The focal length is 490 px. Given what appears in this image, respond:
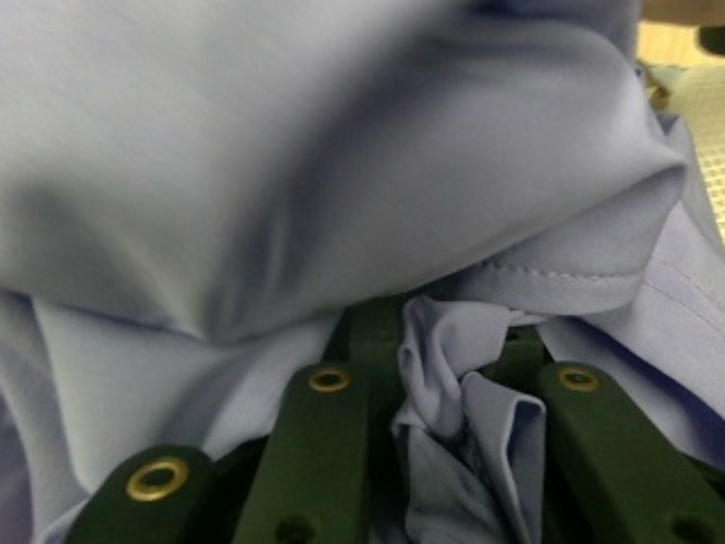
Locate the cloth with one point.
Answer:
(239, 171)

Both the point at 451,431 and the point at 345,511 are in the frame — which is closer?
the point at 345,511

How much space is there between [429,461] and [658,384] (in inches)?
2.01

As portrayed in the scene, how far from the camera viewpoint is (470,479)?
67 mm

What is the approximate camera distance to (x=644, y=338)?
0.291ft

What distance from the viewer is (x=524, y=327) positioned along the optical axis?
87 mm

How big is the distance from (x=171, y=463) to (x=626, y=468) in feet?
0.18

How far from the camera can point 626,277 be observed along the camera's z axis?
3.43 inches

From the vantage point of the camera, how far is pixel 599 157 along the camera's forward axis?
7.6cm

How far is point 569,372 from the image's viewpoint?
7.2 centimetres

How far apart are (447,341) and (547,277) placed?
0.075 feet

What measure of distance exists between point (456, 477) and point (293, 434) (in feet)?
0.08

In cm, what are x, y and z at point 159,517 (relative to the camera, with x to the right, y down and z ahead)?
(-2.2, 2.7, 5.4)

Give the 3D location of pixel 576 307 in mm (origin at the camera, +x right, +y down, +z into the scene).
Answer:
(39, 6, 88)

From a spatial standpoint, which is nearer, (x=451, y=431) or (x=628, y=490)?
(x=628, y=490)

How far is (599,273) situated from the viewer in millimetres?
87

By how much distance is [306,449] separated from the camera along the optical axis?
0.06 metres
